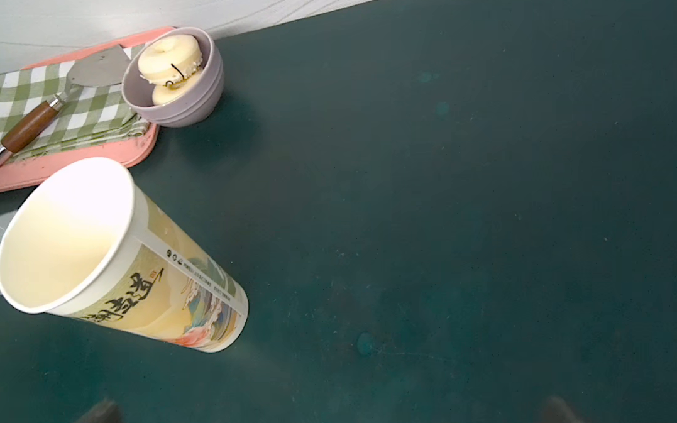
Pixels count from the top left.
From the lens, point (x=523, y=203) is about 36.4cm away.
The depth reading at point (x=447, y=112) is 42.5cm.
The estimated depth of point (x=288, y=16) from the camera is 56.6cm.
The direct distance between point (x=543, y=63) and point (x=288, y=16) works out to 32.5cm.
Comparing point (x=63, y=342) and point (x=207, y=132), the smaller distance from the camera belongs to point (x=63, y=342).
